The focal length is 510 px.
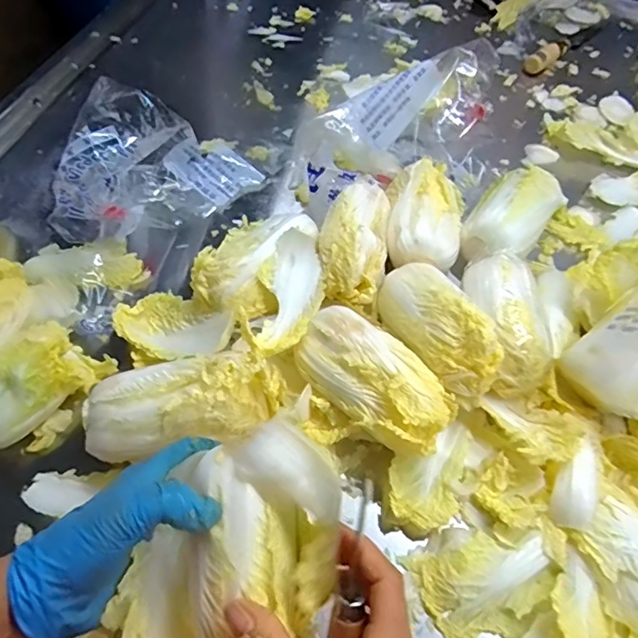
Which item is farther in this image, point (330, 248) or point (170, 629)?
point (330, 248)

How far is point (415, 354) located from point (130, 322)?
275mm

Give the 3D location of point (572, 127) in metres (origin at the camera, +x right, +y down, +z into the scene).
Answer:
(0.323, -0.244, 0.650)

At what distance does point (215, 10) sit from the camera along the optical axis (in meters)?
0.80

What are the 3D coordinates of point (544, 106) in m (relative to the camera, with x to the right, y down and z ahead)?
(0.301, -0.284, 0.683)

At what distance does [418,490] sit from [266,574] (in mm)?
190

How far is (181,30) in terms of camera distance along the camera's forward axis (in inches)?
30.88

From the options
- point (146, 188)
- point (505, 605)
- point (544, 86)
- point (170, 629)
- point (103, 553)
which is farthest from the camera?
point (544, 86)

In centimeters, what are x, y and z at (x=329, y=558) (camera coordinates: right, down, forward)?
(0.5, 12.5, 26.6)

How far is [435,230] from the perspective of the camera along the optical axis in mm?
493

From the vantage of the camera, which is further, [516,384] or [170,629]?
[516,384]

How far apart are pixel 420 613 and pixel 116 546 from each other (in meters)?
0.25

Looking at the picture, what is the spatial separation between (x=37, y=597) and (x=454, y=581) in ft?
0.93

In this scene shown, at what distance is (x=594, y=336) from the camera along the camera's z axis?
0.43 metres

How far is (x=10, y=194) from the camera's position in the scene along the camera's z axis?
1.983 feet

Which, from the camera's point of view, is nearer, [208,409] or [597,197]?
[208,409]

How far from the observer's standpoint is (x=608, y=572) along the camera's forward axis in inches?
14.98

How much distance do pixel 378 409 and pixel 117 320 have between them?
262 millimetres

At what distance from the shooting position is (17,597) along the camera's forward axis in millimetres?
244

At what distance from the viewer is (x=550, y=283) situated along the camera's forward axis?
0.51 metres

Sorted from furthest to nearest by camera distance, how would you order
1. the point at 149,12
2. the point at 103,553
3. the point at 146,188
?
the point at 149,12 → the point at 146,188 → the point at 103,553

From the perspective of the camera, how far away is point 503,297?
17.96 inches

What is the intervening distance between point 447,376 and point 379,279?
124mm
